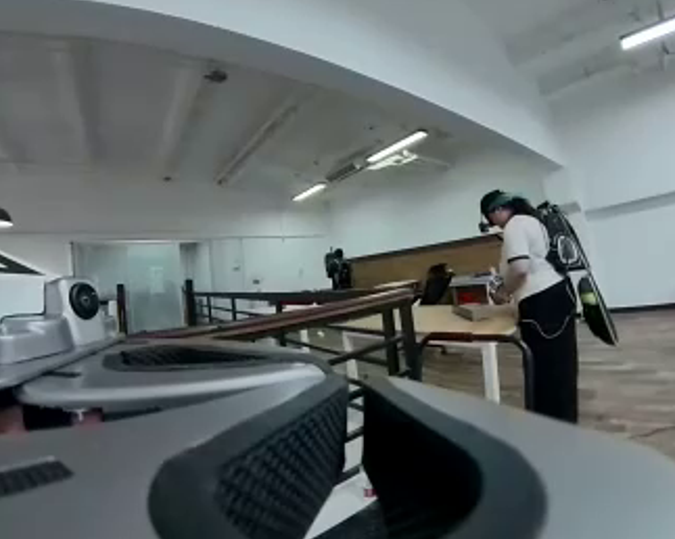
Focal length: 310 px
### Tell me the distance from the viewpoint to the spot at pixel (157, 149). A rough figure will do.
487 cm

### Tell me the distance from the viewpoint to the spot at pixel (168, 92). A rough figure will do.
339 cm

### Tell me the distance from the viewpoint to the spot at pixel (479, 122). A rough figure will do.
212 cm

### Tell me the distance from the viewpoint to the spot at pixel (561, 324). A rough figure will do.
141 cm

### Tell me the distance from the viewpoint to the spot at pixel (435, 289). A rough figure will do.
340 cm

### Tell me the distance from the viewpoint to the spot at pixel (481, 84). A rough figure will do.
225 cm

